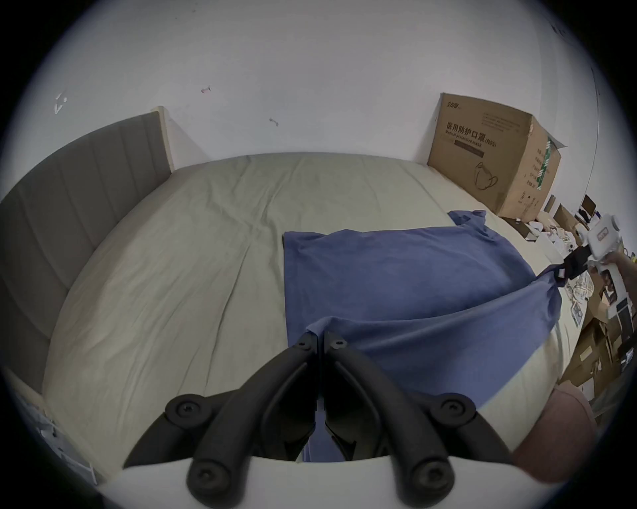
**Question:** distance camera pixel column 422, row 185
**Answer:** Approximately 63.3 centimeters.

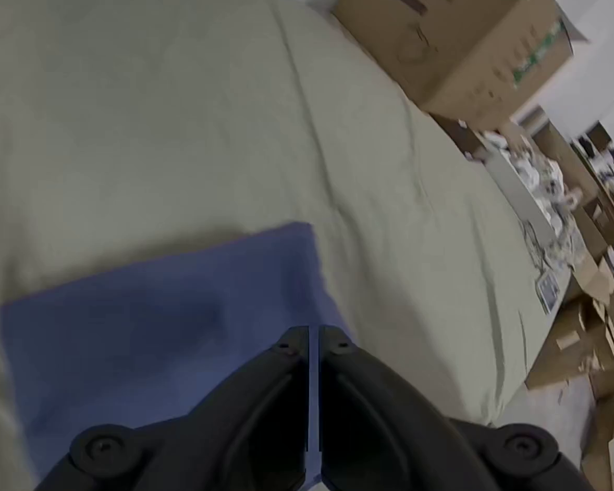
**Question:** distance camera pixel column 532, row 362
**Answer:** Approximately 37.3 centimeters.

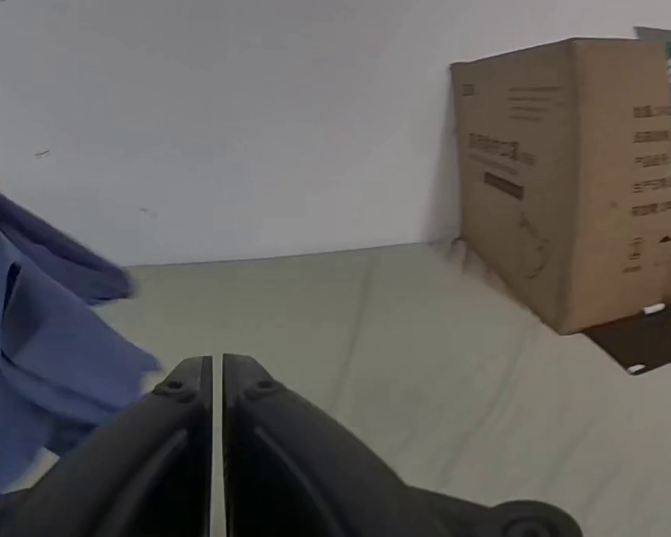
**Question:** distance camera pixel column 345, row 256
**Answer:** Approximately 123.7 centimeters.

